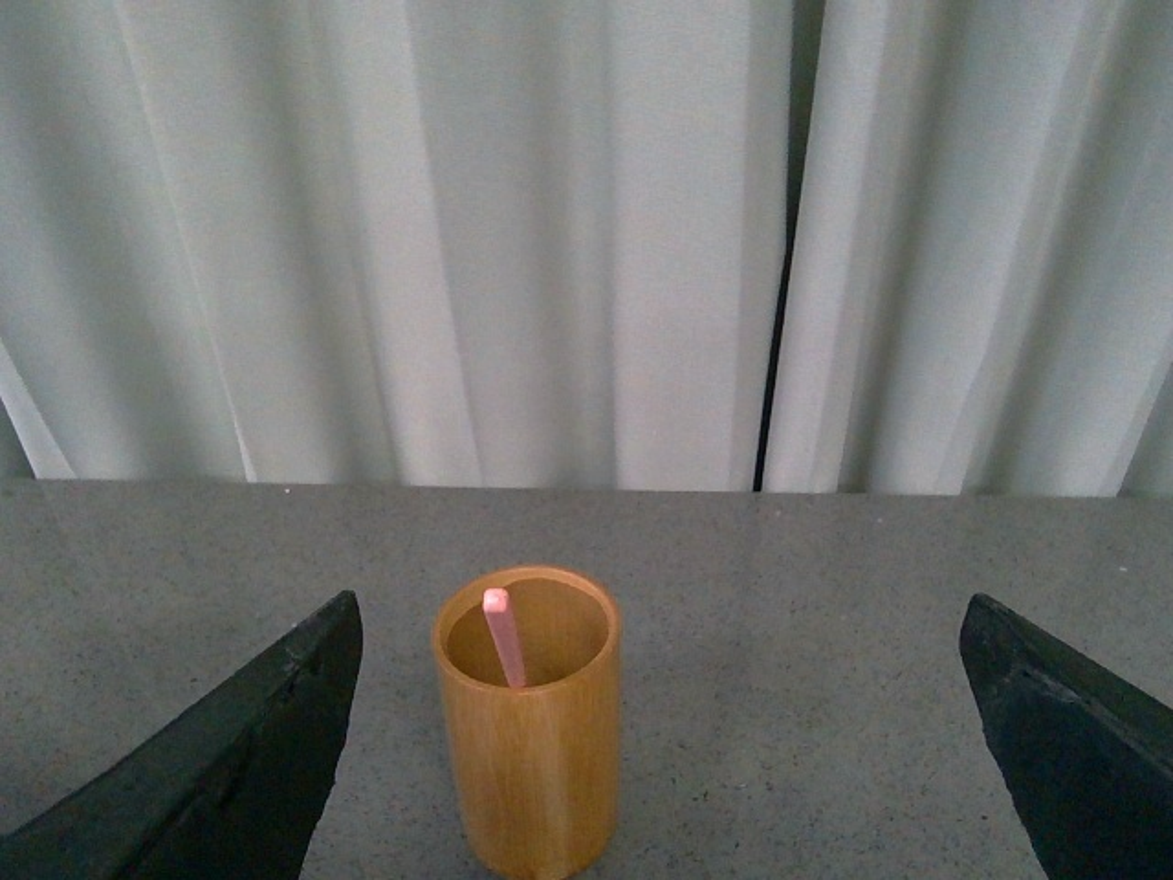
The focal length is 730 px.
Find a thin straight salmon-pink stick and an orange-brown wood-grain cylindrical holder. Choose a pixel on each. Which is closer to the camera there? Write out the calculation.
Thin straight salmon-pink stick: at (499, 638), depth: about 23.9 cm
Orange-brown wood-grain cylindrical holder: at (528, 752), depth: about 29.7 cm
Depths: 23.9 < 29.7
Closer: thin straight salmon-pink stick
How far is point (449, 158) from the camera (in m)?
0.502
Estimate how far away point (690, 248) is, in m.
0.528
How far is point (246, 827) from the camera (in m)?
0.074
